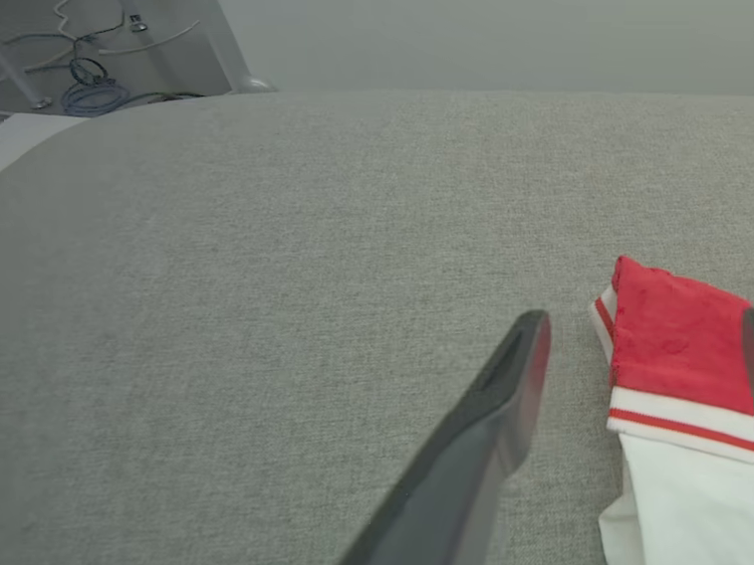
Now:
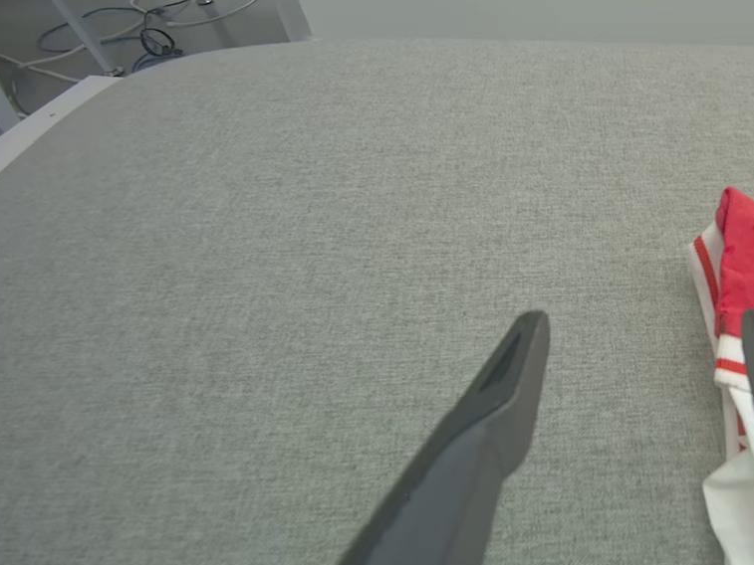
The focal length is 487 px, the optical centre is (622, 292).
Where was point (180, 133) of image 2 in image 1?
[117, 197]
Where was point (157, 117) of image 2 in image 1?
[93, 180]
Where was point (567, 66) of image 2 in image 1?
[496, 121]
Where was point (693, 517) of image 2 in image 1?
[592, 548]
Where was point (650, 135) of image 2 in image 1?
[570, 192]
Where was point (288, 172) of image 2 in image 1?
[224, 237]
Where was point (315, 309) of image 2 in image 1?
[251, 373]
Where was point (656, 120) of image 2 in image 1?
[576, 177]
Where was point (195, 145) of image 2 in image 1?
[132, 210]
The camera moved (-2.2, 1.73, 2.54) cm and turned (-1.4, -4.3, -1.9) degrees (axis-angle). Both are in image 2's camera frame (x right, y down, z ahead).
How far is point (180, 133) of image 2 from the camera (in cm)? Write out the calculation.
In image 1: (117, 197)
Lens distortion: too large to triangulate
Depth by eye ~ 25.3 cm
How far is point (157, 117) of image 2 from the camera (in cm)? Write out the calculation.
In image 1: (93, 180)
Lens distortion: too large to triangulate
Depth by eye ~ 26.6 cm
